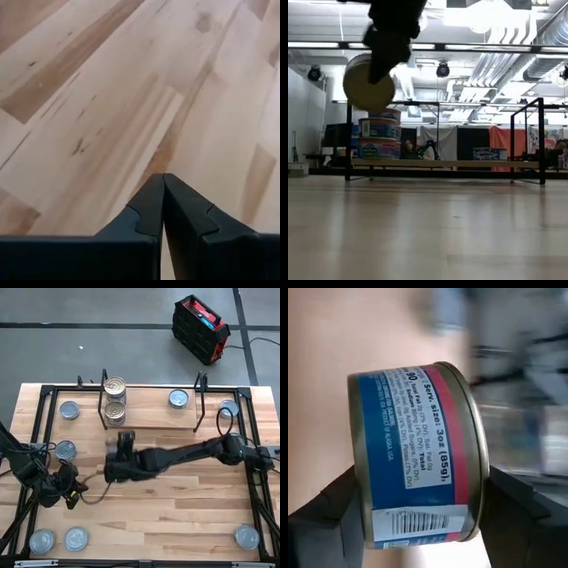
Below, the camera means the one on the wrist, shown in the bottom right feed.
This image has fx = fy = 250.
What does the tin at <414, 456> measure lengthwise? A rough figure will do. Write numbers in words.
Three inches
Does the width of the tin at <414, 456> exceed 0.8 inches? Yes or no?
Yes
